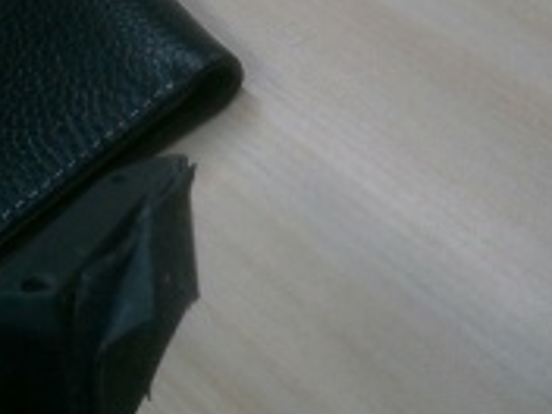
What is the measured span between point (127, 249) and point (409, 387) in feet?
0.21

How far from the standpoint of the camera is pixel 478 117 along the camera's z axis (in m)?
0.14

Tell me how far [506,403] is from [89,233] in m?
0.08

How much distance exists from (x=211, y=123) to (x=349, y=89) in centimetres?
3.1

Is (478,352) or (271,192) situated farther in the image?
(271,192)

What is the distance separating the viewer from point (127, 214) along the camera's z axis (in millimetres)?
83

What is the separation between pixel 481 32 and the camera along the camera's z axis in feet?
0.48

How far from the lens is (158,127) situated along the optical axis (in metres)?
0.15

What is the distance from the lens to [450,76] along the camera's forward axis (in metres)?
0.14

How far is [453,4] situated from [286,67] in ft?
0.14

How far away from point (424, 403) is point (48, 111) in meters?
0.09

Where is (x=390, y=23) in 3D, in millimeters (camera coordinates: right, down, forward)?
(27, -43, 154)

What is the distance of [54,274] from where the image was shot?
7.1 centimetres

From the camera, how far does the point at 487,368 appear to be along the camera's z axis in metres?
0.12

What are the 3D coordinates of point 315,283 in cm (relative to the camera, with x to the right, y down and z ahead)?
(0.8, 1.5, 13.4)

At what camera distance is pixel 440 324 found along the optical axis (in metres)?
0.12

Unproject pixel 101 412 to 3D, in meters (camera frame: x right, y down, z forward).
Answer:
(-0.017, 0.021, 0.074)

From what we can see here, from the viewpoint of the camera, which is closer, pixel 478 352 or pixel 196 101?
pixel 478 352

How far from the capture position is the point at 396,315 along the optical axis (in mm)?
127

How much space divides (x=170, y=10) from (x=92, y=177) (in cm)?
4.0
